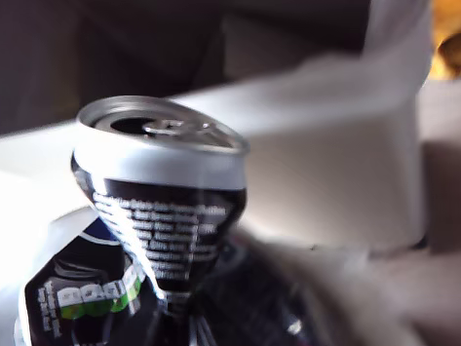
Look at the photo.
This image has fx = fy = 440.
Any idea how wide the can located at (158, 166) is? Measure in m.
about 0.05 meters
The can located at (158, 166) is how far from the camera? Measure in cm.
about 11 centimeters
